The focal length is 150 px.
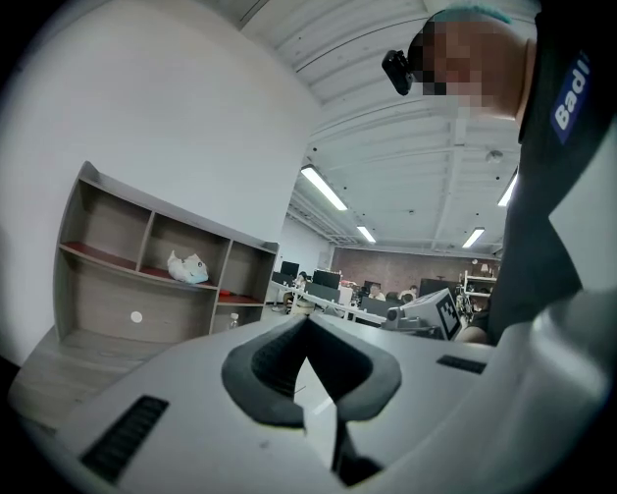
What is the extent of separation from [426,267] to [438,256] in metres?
0.638

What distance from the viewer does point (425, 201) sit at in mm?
2545

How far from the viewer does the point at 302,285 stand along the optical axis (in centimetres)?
351.6

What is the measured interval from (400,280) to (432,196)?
3.397 m

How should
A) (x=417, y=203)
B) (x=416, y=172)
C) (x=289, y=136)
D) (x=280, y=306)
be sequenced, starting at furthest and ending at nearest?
(x=280, y=306)
(x=417, y=203)
(x=416, y=172)
(x=289, y=136)

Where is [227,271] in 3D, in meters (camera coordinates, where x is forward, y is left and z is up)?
(0.680, 0.407, -0.124)

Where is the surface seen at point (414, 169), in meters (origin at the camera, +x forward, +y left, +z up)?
(1.888, -1.672, 1.217)

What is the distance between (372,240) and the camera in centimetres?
474.2

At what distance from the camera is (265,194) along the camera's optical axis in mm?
848

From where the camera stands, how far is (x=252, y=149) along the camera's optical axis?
743mm

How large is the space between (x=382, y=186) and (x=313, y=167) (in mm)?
1475

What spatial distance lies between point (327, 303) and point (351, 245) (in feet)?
11.088

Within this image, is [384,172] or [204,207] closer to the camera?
[204,207]

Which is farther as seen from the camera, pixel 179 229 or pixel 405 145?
pixel 405 145

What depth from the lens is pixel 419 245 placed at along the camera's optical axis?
14.939 feet

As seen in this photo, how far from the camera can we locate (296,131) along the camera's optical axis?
1.006 metres

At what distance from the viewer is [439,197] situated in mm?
2260

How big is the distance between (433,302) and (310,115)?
1.643m

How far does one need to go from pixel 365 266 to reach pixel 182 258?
18.134 feet

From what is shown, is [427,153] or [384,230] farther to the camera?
[384,230]

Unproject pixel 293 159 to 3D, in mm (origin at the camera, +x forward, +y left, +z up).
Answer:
(1009, 109, 655)

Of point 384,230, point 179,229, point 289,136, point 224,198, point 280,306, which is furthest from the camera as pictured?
point 384,230

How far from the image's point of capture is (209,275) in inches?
23.55
